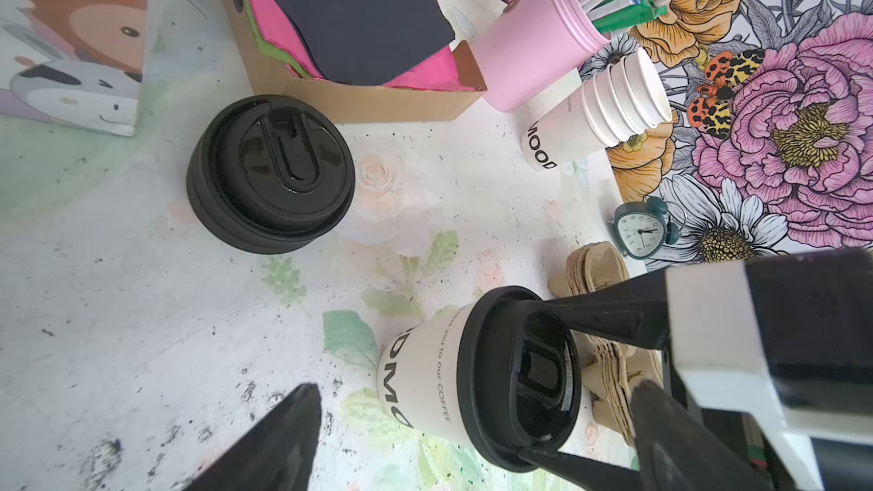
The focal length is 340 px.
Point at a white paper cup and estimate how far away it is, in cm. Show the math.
Position in the image: (641, 73)
Opposite edges: (633, 53), (660, 123)
Span in the image = √((660 - 633)² + (123 - 53)²) = 75 px
Real span ≈ 7.9 cm
Depth = focal length × real span / span in the image = 340 × 7.9 / 75 = 35.8 cm
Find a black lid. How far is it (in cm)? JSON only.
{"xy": [270, 171], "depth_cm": 19.1}
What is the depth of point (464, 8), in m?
0.51
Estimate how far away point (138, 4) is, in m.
0.13
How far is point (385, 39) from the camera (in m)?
0.28
